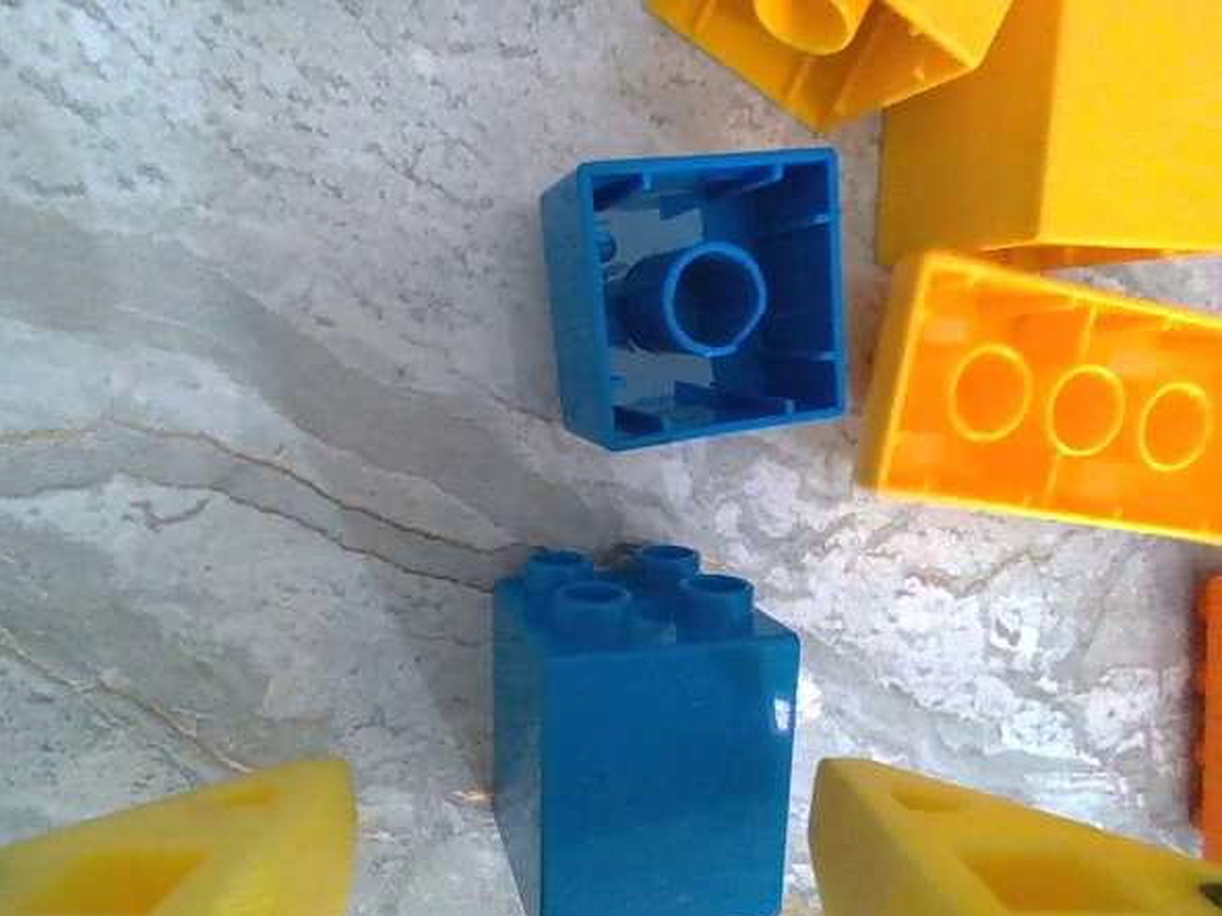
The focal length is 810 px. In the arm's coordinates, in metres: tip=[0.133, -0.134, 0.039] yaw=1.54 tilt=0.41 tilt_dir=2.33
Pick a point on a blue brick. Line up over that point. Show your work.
Blue brick: at (646, 681)
Where the gripper would land: (578, 797)
Gap right in the image ≈ 0.008 m
Gap up in the image ≈ 0.013 m
Image right, in the arm's axes = (cos(yaw), sin(yaw)) = (cos(1.54), sin(1.54)) = (0.031, 1.000)
Image up, in the arm's axes = (-sin(yaw), cos(yaw)) = (-1.000, 0.031)
Move = gap right × image right + gap up × image up = 0.008 × (0.031, 1.000) + 0.013 × (-1.000, 0.031) = (-0.013, 0.008) m
Target = tip + move = (0.133, -0.134) + (-0.013, 0.008) = (0.120, -0.126) m
Distance to move = √((-0.013)² + 0.008²) = 0.015 m
Lined up before moving (within 0.02 m)? 0.015 < 0.02, so yes
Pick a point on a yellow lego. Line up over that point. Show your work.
Yellow lego: at (1072, 154)
Where the gripper would land: (578, 797)
Gap right in the image ≈ 0.060 m
Gap up in the image ≈ 0.074 m
Image right, in the arm's axes = (cos(yaw), sin(yaw)) = (cos(1.54), sin(1.54)) = (0.031, 1.000)
Image up, in the arm's axes = (-sin(yaw), cos(yaw)) = (-1.000, 0.031)
Move = gap right × image right + gap up × image up = 0.060 × (0.031, 1.000) + 0.074 × (-1.000, 0.031) = (-0.072, 0.062) m
Target = tip + move = (0.133, -0.134) + (-0.072, 0.062) = (0.061, -0.072) m
Distance to move = √((-0.072)² + 0.062²) = 0.095 m
Lined up before moving (within 0.02 m)? 0.095 ≥ 0.02, so no
